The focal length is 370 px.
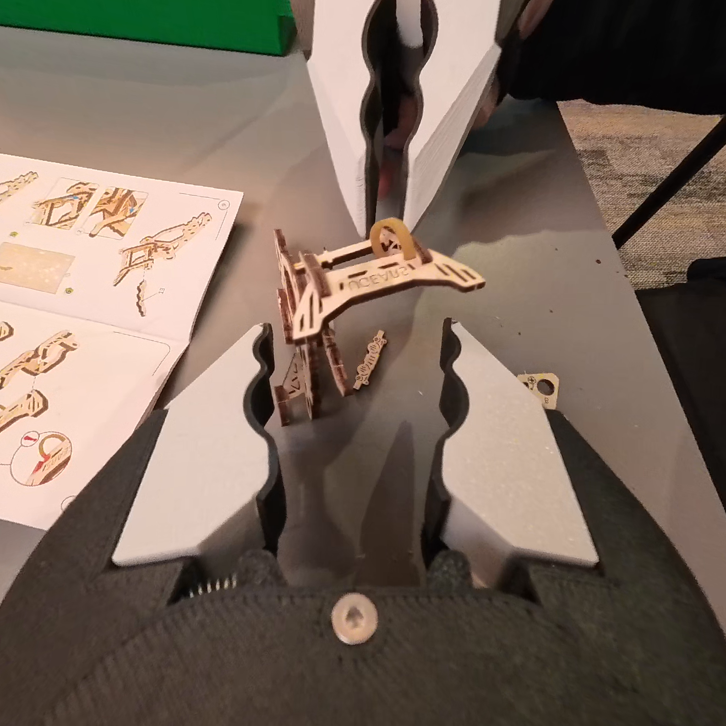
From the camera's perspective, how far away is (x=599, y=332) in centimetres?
19.0

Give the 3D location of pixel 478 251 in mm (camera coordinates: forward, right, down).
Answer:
(207, 64, -63)

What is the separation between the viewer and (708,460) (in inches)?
6.75

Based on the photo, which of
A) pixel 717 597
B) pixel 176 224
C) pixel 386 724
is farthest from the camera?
pixel 176 224

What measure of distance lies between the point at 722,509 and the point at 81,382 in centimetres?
27.9

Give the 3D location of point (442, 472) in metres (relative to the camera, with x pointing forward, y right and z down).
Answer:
(0.074, 0.016, 0.022)

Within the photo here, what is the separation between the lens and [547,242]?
212 mm

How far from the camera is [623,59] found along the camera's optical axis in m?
0.208

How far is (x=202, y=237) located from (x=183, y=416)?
0.447 feet

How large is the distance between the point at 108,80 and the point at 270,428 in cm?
27.3

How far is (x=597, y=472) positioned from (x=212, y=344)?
0.161 m

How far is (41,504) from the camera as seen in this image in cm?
13.4

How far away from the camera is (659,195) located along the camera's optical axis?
2.020 feet

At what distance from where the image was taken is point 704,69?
8.27 inches

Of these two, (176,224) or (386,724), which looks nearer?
(386,724)

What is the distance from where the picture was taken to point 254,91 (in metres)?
0.252

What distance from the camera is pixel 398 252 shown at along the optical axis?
0.128m

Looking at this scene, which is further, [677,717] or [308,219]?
[308,219]

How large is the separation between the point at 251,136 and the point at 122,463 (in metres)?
0.230

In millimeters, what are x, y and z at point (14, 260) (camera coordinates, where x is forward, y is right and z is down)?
(183, -177, -52)

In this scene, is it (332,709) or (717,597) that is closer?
(332,709)

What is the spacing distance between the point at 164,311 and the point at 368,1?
0.148 m

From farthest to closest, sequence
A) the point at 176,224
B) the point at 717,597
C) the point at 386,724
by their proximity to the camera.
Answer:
the point at 176,224 → the point at 717,597 → the point at 386,724
